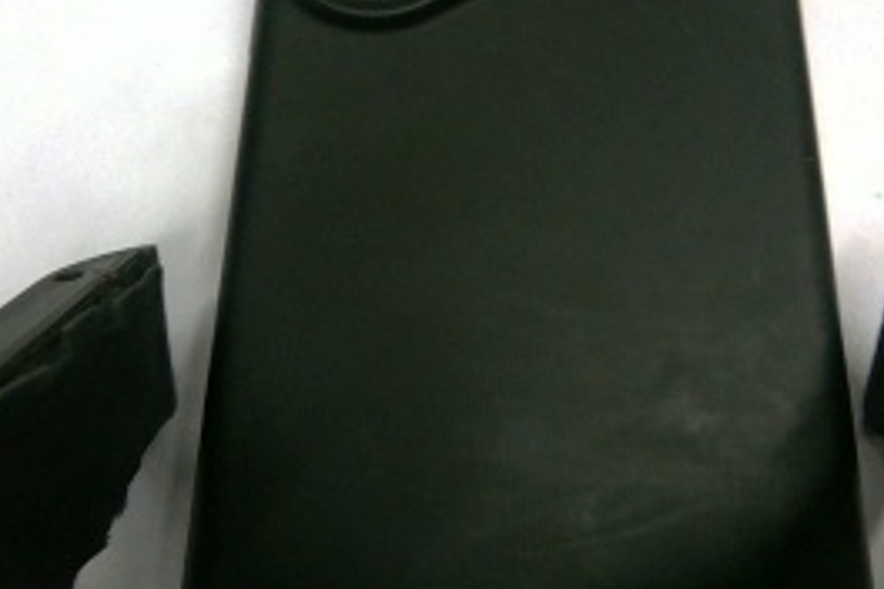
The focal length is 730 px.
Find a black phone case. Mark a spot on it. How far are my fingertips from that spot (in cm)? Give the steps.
Where the fingertips would meet: at (514, 304), depth ~ 11.4 cm
Black phone case: at (527, 456), depth ~ 7.6 cm
Forward = object depth - fingertip depth = 7.6 - 11.4 = -3.8 cm
Right of the fingertips ~ -0.2 cm
Down from the fingertips ~ 1.3 cm
Total distance = sqrt(forward**2 + right**2 + down**2) = sqrt((-3.8)**2 + (-0.2)**2 + 1.3**2) = 4.0 cm
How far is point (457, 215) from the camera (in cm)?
9.3
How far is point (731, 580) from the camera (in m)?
0.073
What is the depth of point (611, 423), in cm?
7.7
